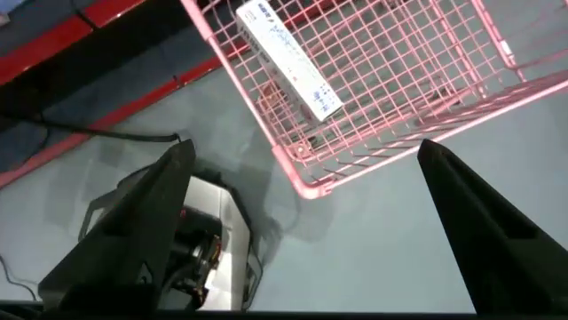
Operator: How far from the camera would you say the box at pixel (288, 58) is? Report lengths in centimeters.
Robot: ~42.0 cm.
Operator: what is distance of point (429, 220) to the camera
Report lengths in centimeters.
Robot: ~101.7 cm.
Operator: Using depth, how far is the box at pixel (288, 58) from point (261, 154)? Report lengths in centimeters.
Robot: ~67.7 cm.
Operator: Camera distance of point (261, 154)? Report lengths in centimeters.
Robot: ~108.1 cm.
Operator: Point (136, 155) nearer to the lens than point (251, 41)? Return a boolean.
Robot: False
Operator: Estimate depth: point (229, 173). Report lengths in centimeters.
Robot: ~110.0 cm.
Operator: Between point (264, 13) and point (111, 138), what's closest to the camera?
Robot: Point (264, 13).
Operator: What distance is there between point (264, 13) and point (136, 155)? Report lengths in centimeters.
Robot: ~89.6 cm.
